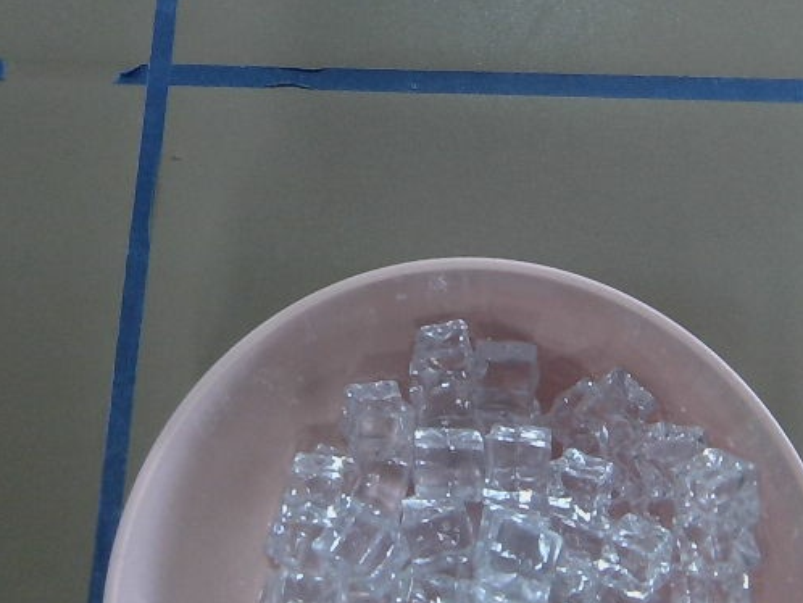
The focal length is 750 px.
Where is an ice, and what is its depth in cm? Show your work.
Location: (450, 455)
Edge pixels: (415, 462), (483, 465)
Apparent size = sqrt((483 - 415)**2 + (465 - 462)**2) = 68 px
Actual size ~ 2.3 cm
Depth = focal length * actual size / apparent size = 750 * 2.3 / 68 = 25.4 cm
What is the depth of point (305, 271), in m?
0.319
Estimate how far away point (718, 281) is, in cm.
31.0
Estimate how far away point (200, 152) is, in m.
0.328
